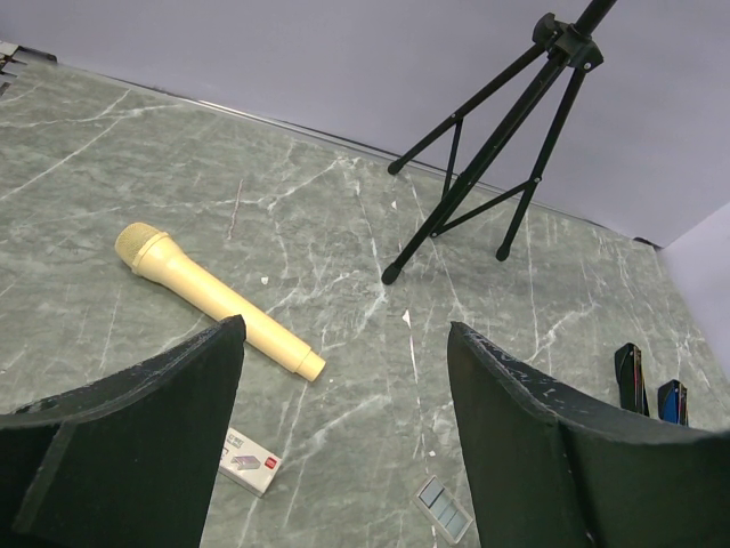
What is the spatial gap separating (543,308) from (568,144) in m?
0.30

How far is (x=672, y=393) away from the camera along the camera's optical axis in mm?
629

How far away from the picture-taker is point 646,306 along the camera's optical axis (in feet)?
2.54

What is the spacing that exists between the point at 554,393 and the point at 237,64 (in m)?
0.66

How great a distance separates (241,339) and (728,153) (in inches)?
36.57

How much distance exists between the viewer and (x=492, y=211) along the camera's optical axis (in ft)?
2.49

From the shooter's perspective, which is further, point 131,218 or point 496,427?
point 131,218

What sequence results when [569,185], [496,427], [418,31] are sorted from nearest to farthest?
[496,427], [418,31], [569,185]

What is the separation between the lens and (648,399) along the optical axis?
2.077ft

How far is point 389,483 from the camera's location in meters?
0.42

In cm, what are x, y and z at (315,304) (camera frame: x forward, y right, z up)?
(51.1, -5.5, -3.1)

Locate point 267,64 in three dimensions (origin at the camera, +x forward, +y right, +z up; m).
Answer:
(0.622, -0.135, 0.298)

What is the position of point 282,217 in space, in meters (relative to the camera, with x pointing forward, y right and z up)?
(0.568, -0.103, 0.075)

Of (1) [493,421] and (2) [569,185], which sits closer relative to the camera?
(1) [493,421]

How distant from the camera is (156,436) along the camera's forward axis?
0.09 meters

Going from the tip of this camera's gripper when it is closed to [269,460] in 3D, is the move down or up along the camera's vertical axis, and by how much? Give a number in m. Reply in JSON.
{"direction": "down", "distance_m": 0.139}

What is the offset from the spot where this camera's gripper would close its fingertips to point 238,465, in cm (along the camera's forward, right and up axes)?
(21.8, -9.7, -13.8)

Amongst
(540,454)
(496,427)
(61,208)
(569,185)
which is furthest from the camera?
(569,185)

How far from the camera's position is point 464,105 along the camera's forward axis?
0.56m

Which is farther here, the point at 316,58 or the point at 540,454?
the point at 316,58

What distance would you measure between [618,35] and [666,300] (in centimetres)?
47.1

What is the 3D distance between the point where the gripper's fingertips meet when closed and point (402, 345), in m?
0.38

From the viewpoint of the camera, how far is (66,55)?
0.59 metres

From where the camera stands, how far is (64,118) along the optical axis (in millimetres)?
528

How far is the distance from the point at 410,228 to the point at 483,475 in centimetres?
56.1

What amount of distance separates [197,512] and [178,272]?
1.150 ft

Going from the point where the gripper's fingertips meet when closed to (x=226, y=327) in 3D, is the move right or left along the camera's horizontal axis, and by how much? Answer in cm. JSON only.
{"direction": "left", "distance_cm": 3.5}
